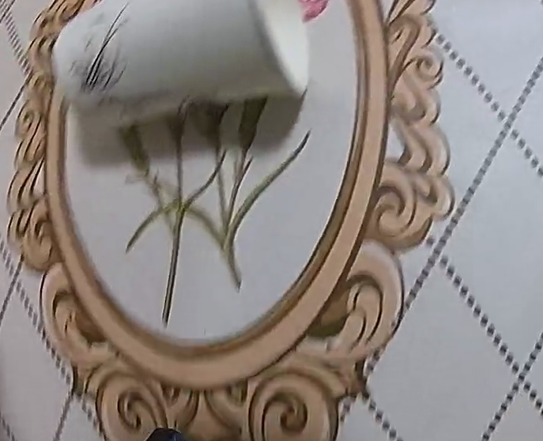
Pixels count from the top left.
### Between the point at (360, 299) and the point at (179, 48), how far is it in cm? Just the number.
12.0

### Between the point at (75, 333) and the point at (235, 352), how far is it in cm? Just the number.
8.3

### Between the point at (142, 419) and the point at (250, 405), how far is it in cm? Just the number.
5.4

